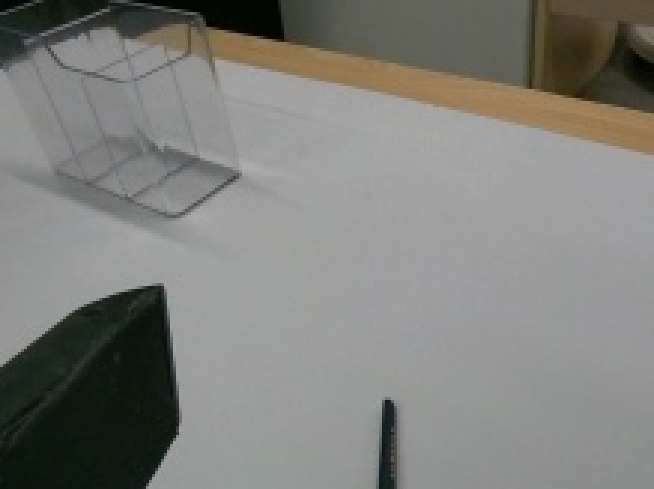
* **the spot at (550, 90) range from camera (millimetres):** 1561
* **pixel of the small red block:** not in the image
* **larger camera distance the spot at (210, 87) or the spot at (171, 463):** spot at (210, 87)
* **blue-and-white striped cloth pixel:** blue-and-white striped cloth not visible
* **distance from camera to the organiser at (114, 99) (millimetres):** 359
